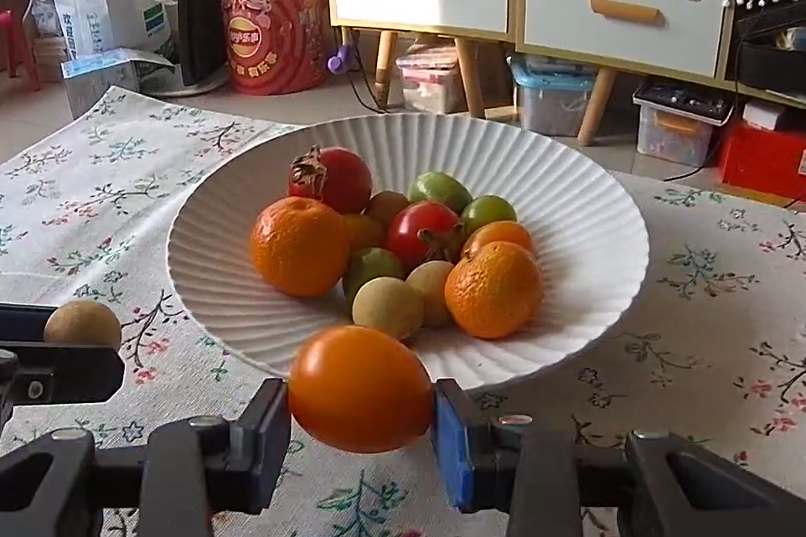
Prompt: For my lab report, what is the width of the orange fruit located at <301, 237>? Round it.
Response: 4 centimeters

Prompt: closest to cam between the white ribbed bowl and the tan round fruit located at <389, 306>?
Response: The tan round fruit

Prompt: Estimate depth: the orange fruit located at <301, 237>. Round it.
Response: 25 centimeters

Prompt: What's the depth to the orange tomato located at <361, 392>? Round it.
Response: 13 centimeters

Prompt: If you measured straight from the white ribbed bowl located at <589, 234> to the orange tomato located at <361, 392> with a ruler, what would you get? Round it.
Response: 18 centimeters

